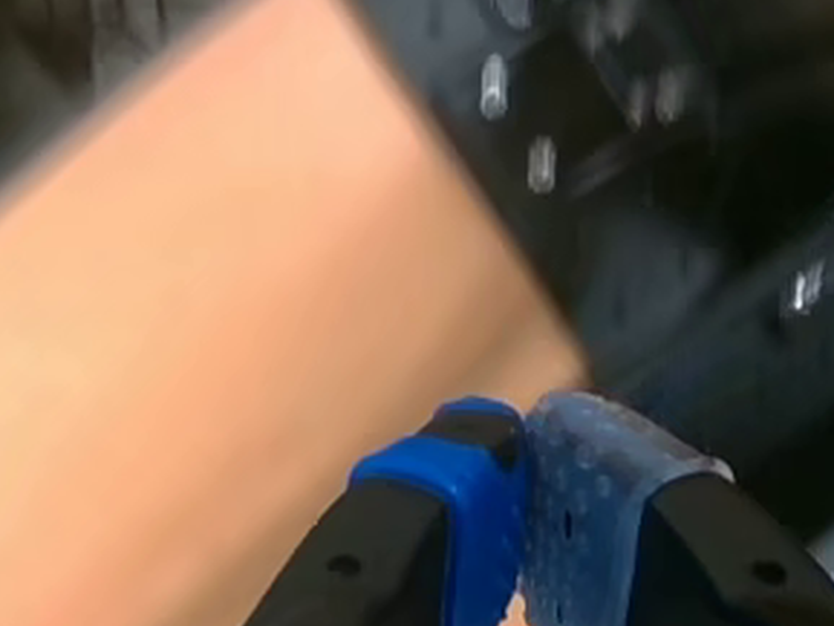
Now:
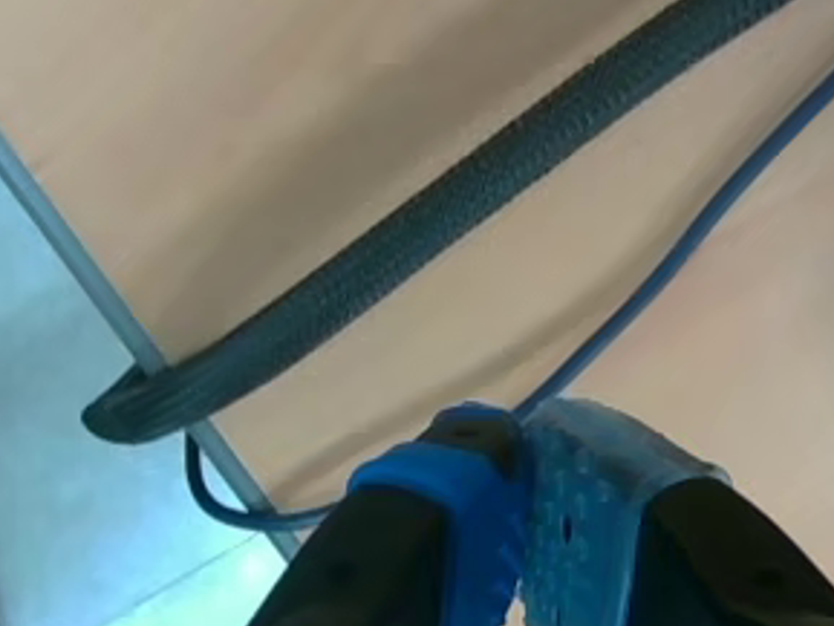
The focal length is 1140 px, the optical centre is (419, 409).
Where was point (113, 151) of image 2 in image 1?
out of view
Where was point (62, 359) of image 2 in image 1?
out of view
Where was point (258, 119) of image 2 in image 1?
[143, 600]
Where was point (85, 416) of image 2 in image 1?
out of view
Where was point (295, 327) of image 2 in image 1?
out of view
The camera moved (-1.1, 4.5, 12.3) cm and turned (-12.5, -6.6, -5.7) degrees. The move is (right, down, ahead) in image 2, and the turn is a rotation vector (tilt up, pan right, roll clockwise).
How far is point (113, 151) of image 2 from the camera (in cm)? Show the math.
Match in image 1: out of view, so can't triangulate
Estimated depth ≈ 29.3 cm
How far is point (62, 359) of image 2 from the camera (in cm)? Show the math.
Match in image 1: out of view, so can't triangulate
Estimated depth ≈ 104.8 cm
